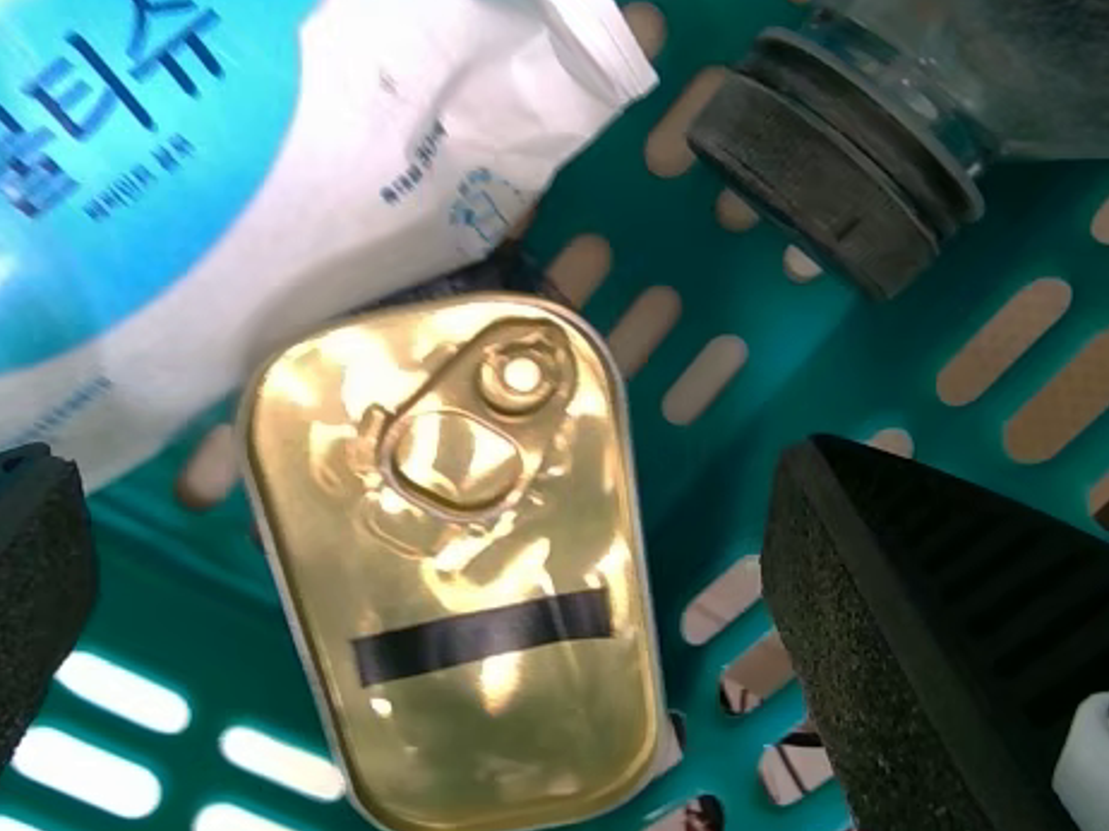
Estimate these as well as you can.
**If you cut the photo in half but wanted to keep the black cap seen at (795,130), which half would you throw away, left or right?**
left

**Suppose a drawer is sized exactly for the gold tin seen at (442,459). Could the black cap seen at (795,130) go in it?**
yes

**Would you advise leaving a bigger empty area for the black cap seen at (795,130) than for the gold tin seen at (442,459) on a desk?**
no

